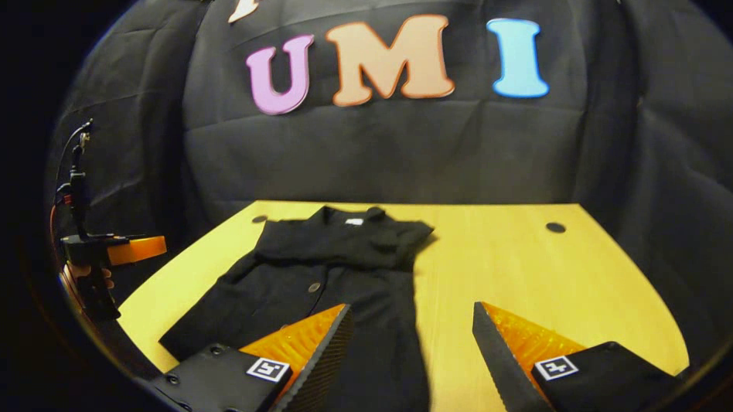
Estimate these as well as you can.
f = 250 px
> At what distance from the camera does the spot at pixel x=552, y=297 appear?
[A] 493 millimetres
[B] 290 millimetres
B
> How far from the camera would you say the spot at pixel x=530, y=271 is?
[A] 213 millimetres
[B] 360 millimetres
B
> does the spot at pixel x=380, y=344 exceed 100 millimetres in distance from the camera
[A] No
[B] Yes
B
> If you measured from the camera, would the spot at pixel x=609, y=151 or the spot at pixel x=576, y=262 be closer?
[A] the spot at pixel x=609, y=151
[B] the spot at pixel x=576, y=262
B
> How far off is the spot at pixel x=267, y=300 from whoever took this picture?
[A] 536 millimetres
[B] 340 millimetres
B
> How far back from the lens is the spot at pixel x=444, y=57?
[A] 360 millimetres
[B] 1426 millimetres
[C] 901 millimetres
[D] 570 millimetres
D
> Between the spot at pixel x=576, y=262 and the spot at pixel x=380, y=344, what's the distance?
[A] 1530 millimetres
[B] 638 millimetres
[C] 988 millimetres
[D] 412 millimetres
D
